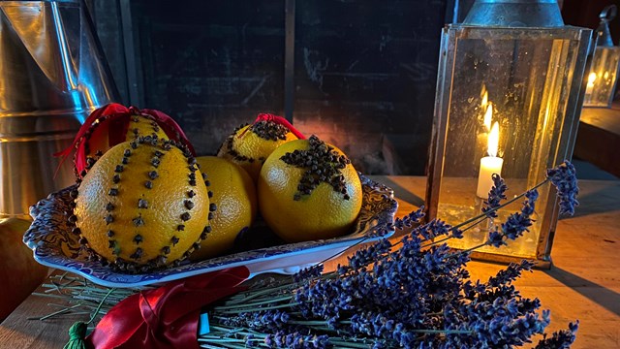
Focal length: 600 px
A grasp on the white pillar candle located at (x=489, y=164) requires a jaw opening of about 2.0 centimeters.
At its longest, the white pillar candle located at (x=489, y=164) measures roughly 7.5 centimeters.
In reality, the orange fruit located at (x=142, y=205) is 8.4 centimeters wide.
In this image, the depth of the dried lavender sprig located at (x=565, y=186) is roughly 34.8 centimeters.
The real-world length of the decorative serving dish comes to approximately 25.0 centimeters.
